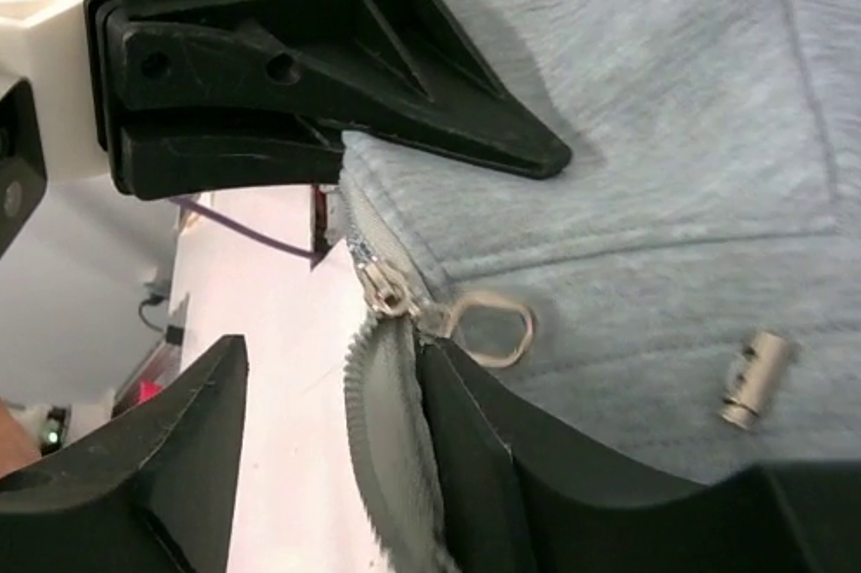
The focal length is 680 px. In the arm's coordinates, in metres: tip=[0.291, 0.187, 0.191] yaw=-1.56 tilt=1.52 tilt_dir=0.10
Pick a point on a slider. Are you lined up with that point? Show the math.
Slider: pixel (388, 291)
Spot straight below the gripper: (831, 490)
Error right in the picture ≈ 0.011 m, ignoring height (the point only appears left of the landing spot because of the viewpoint)
Error up in the picture ≈ 0.013 m
Picture right, in the arm's axes = (cos(yaw), sin(yaw)) = (cos(-1.56), sin(-1.56)) = (0.011, -1.000)
Picture up, in the arm's axes = (-sin(yaw), cos(yaw)) = (1.000, 0.011)
Move = error right × picture right + error up × picture up = 0.011 × (0.011, -1.000) + 0.013 × (1.000, 0.011) = (0.013, -0.011) m
Goal = tip + move = (0.291, 0.187) + (0.013, -0.011) = (0.304, 0.176) m
Length of the move = √(0.013² + (-0.011)²) = 0.017 m
Lined up (within 0.02 m)? 0.017 < 0.02, so yes
